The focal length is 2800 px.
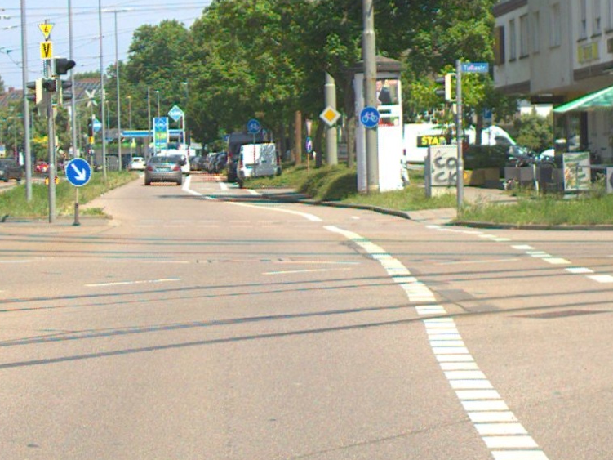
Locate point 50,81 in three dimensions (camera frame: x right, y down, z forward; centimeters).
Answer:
(-575, -331, 6250)

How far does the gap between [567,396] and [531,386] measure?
834mm

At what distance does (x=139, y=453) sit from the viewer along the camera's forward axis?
14.0 meters

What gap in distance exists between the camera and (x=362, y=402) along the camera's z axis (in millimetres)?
16689

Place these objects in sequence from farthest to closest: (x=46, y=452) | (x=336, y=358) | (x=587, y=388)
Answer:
1. (x=336, y=358)
2. (x=587, y=388)
3. (x=46, y=452)

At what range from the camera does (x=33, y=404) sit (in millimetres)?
16722

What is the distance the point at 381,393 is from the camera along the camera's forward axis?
17.2m

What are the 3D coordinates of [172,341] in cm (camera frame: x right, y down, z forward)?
(-104, 86, 2173)

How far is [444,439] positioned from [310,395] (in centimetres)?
270

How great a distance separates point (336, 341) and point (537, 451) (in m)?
7.68

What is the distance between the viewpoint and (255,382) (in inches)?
708

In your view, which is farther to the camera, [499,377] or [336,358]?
[336,358]

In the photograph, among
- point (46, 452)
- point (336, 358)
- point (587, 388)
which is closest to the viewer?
point (46, 452)

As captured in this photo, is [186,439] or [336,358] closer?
[186,439]

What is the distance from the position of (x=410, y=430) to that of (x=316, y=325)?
8516 millimetres

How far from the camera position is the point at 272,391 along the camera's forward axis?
17427 mm

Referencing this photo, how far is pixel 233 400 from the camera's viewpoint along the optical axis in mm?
16786

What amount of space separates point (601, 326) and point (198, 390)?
19.3 feet

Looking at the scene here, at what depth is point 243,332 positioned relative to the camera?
22564 mm

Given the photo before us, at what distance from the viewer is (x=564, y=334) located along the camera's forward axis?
2180 centimetres

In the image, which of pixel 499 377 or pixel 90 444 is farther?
pixel 499 377

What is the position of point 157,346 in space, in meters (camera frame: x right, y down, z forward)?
(-1.13, 0.89, 21.32)

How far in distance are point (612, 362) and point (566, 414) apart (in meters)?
3.63
